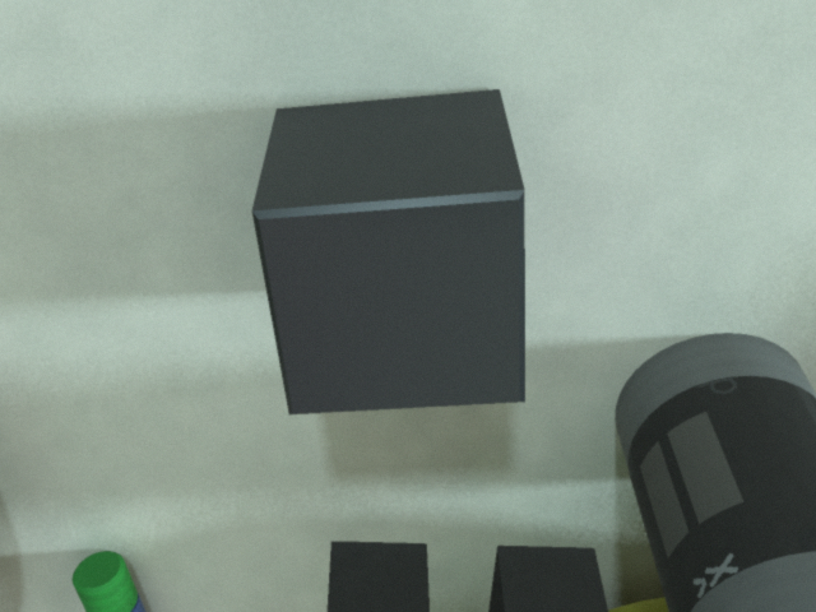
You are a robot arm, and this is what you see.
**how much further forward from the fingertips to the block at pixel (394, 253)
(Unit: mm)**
56 millimeters

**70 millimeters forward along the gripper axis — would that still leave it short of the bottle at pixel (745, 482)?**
no

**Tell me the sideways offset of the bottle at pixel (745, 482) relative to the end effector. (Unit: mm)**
right by 58 millimeters

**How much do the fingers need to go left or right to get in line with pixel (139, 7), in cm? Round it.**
left by 5 centimeters

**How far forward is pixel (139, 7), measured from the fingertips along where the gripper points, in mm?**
99 millimeters

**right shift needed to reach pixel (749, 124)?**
yes

